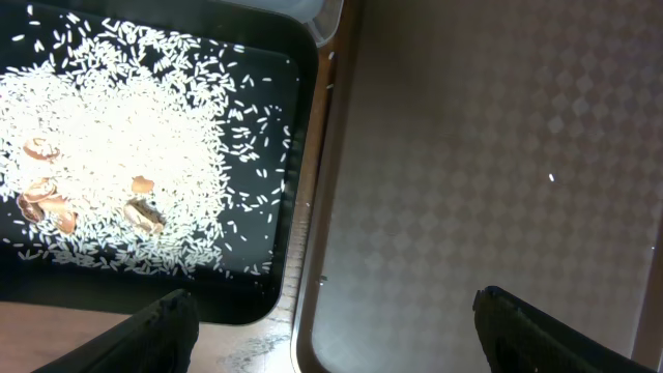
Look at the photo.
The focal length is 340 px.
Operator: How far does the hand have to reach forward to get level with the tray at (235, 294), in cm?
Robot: 10.7 cm
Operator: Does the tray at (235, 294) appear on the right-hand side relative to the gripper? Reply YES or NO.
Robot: NO
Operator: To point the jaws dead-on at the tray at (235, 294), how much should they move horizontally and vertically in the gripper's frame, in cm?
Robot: 6.9 cm left, 10.0 cm down
